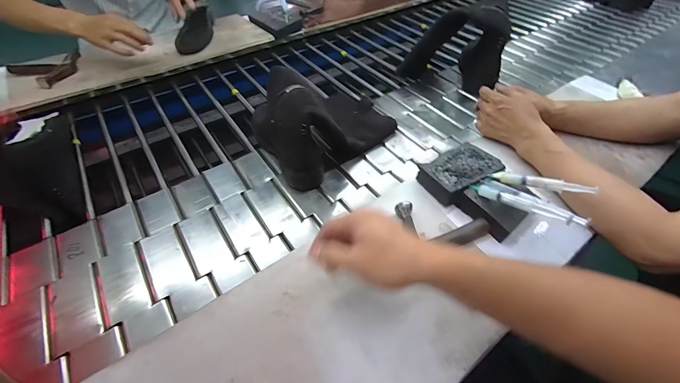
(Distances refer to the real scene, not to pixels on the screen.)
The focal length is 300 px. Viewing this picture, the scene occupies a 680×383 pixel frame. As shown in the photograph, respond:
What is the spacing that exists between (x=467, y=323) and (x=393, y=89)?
646mm

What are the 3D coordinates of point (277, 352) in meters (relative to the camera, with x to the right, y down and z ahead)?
(-0.073, 0.190, 0.353)

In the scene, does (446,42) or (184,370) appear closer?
(184,370)

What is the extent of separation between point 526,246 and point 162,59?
99.4 cm

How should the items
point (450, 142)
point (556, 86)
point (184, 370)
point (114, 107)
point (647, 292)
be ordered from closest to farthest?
point (647, 292) → point (184, 370) → point (450, 142) → point (114, 107) → point (556, 86)

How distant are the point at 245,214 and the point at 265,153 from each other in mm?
171

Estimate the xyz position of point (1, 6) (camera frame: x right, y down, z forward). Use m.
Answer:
(-0.833, -0.456, 0.738)

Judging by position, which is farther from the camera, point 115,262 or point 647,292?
point 115,262

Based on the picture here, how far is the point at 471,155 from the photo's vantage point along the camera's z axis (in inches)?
20.96

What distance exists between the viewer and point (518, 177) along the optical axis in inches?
18.32

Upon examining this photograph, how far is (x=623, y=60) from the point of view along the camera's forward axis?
96.6 cm

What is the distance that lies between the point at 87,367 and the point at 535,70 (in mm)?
1236

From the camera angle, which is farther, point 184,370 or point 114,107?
point 114,107

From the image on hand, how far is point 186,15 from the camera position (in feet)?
2.886

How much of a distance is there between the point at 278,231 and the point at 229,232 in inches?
3.38

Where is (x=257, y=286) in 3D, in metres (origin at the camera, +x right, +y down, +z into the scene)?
(-0.111, 0.129, 0.406)

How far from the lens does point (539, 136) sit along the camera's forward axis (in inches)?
20.55

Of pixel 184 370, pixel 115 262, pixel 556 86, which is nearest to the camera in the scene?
pixel 184 370

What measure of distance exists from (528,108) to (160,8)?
1.384 meters

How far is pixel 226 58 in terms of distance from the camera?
93.6 cm

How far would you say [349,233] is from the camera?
32.0 cm

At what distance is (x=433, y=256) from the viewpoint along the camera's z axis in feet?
0.968

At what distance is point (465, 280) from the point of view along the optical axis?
286 millimetres
